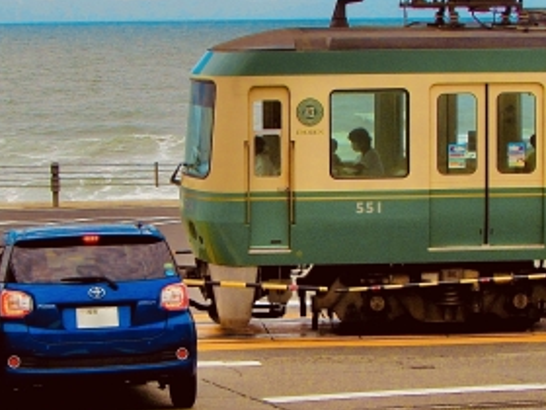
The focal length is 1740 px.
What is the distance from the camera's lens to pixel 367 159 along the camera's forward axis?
1998 centimetres

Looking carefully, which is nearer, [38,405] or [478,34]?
[38,405]

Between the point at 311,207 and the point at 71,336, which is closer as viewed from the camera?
the point at 71,336

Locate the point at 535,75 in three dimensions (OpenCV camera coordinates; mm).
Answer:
(3021, -1494, 20163)

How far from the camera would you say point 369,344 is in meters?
19.7

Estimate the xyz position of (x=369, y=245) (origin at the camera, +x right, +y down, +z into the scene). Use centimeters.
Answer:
(110, 46, 1990)

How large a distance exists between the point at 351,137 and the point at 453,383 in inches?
169

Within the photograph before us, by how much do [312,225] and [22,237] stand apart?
6.12 m

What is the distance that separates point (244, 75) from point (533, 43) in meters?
3.39

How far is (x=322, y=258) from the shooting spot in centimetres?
1993

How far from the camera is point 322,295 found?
2026 cm

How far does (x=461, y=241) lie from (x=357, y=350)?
1.92 metres

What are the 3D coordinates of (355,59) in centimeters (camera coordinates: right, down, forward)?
(94, -165, 1980)

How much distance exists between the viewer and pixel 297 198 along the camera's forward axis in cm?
1977

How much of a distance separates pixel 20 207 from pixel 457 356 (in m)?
23.0

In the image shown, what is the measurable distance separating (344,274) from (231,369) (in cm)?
297

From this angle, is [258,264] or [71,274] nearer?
[71,274]

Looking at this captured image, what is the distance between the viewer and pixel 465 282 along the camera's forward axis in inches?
789

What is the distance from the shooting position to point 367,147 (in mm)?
19979

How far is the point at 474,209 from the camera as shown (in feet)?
65.9

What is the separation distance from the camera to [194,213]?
66.9 feet
